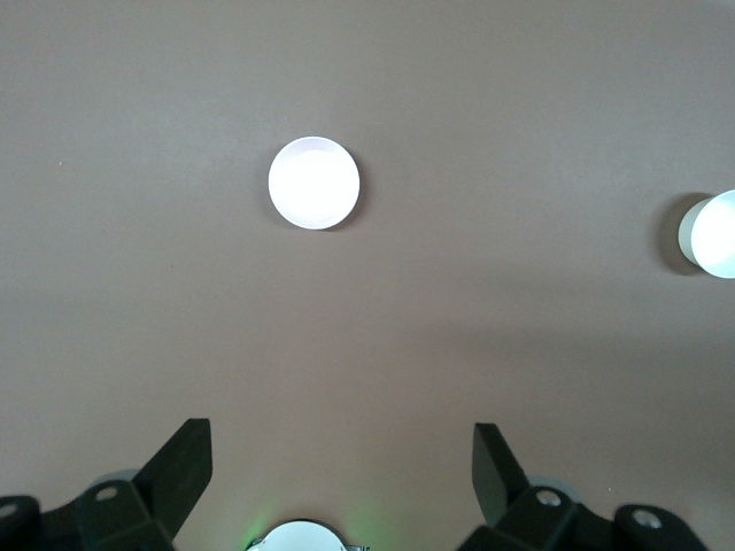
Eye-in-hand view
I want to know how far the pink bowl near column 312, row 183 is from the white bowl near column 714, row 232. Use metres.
Somewhere around 0.568 metres.
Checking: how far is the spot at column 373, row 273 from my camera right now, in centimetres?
Depth: 64.8 centimetres.
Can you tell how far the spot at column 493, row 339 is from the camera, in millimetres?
Somewhere near 661 millimetres.
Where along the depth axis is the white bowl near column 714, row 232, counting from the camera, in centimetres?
Somewhere near 62.0 centimetres.
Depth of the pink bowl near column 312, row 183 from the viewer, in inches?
24.1 inches, roughly.
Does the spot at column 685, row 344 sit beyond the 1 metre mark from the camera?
no
